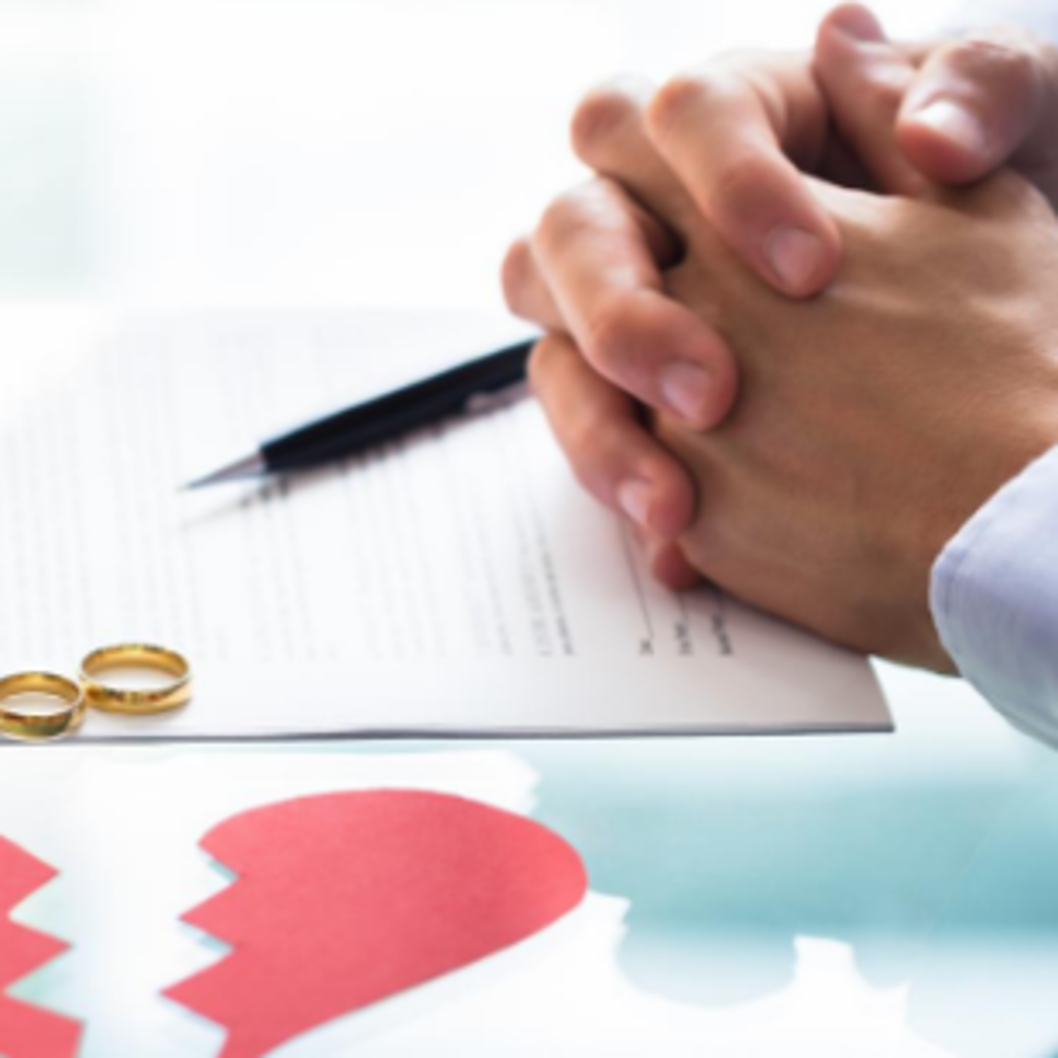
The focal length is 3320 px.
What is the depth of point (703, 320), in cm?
68.2
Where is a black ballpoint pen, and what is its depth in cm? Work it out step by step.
Location: (381, 419)
Edge pixels: (186, 487), (532, 357)
Apparent span = √((532 - 186)² + (487 - 357)²) = 370 px
True span ≈ 8.0 cm
Distance from the camera = focal length · true span / apparent span = 3320 · 8.0 / 370 = 71.8 cm
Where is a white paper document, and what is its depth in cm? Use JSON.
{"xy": [101, 549], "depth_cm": 67.8}
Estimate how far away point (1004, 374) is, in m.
0.649
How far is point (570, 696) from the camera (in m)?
0.630
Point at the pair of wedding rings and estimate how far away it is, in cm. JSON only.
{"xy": [87, 693], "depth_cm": 62.9}
